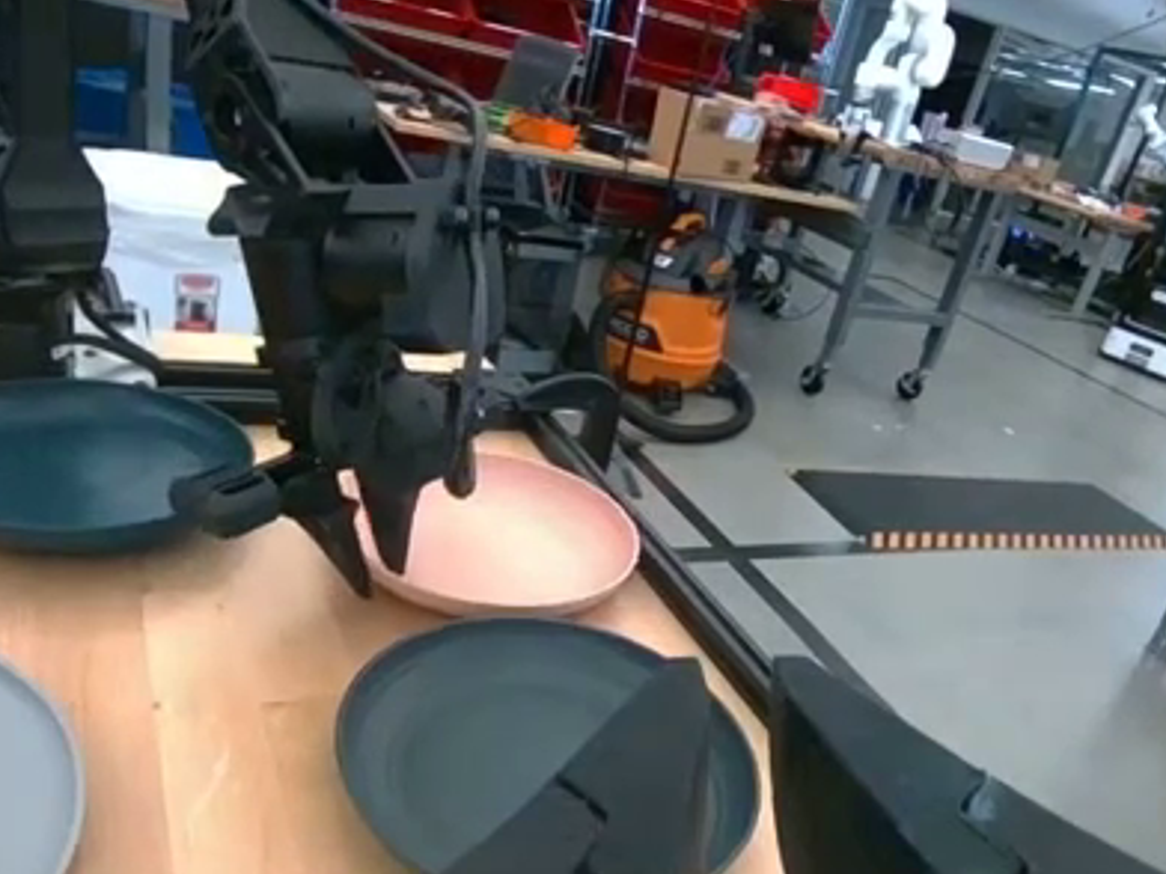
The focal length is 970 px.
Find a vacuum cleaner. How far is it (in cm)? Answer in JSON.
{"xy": [655, 340], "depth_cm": 317.7}
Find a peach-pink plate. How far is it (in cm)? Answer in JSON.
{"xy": [524, 551], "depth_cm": 61.7}
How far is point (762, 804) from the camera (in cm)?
46.7
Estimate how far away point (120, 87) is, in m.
3.139
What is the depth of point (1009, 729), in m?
2.085
